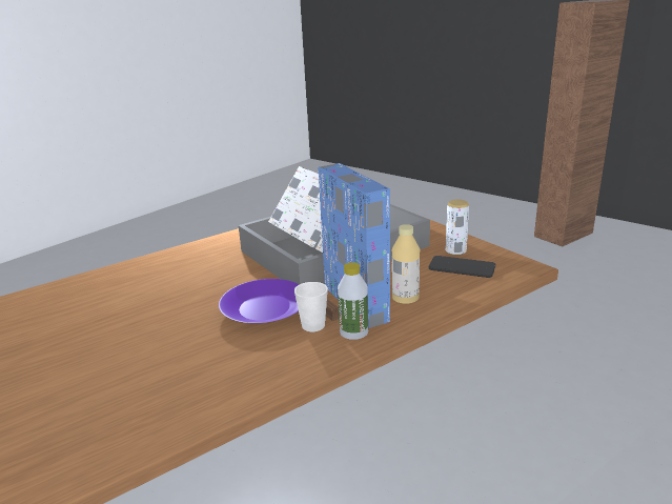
range to the can near (456, 226) (m): 1.41
the plate near (260, 301) distance to camera (m): 1.27
the bottle near (405, 266) distance from viewpoint (m): 1.20
the cup near (311, 305) depth (m): 1.12
